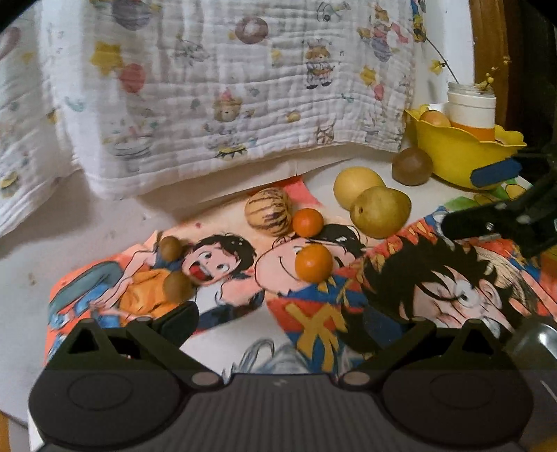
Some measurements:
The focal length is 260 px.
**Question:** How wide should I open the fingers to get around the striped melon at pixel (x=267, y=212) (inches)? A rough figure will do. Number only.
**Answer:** 2

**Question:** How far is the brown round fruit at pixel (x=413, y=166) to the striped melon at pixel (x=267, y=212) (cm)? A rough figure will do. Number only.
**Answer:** 23

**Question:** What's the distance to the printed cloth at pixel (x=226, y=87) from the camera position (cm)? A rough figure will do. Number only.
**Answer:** 22

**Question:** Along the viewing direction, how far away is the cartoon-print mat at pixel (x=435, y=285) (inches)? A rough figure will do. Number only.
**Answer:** 8

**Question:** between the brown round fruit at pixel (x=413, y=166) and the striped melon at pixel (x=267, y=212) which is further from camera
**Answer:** brown round fruit

